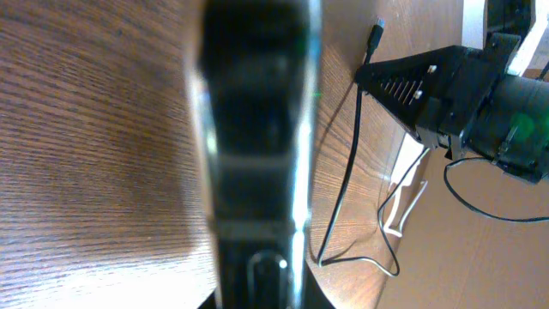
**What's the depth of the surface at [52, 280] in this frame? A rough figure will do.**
Close to 10 centimeters.

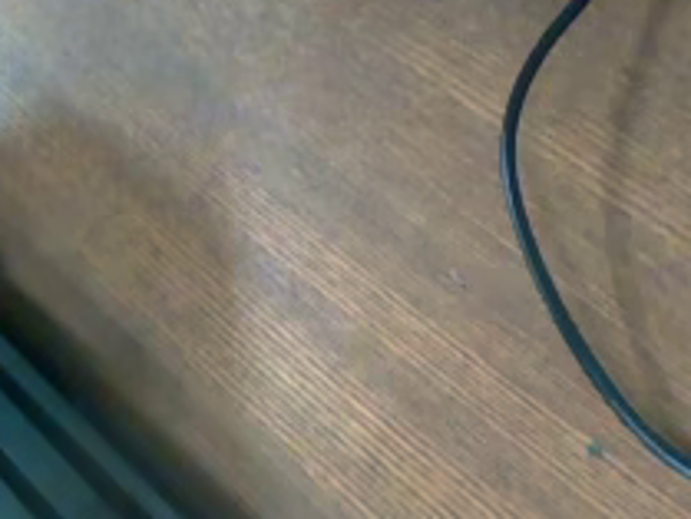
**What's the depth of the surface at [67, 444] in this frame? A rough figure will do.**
Close to 35 centimeters.

